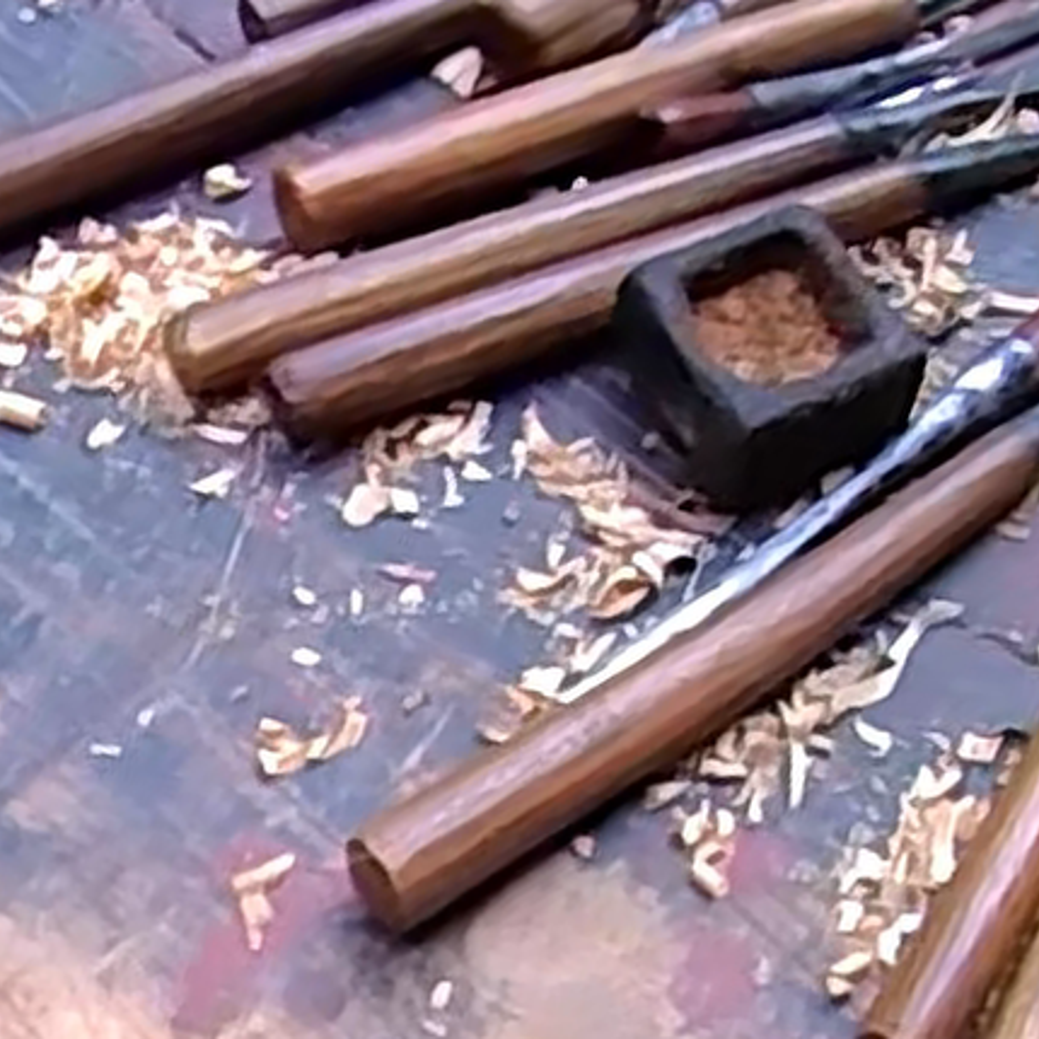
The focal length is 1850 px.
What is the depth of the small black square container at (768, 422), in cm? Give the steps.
Opposite edges: (646, 419), (876, 290)
True size ≈ 5.3 cm
Size in pixels = √((876 - 646)² + (419 - 290)²) = 264 px
Depth = focal length × true size / size in pixels = 1850 × 5.3 / 264 = 37.1 cm
